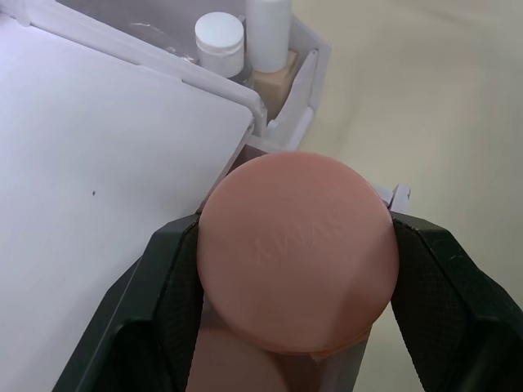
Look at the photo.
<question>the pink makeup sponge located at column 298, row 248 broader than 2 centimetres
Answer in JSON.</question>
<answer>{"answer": true}</answer>
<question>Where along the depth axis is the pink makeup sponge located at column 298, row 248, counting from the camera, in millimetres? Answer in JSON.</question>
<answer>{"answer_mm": 80}</answer>
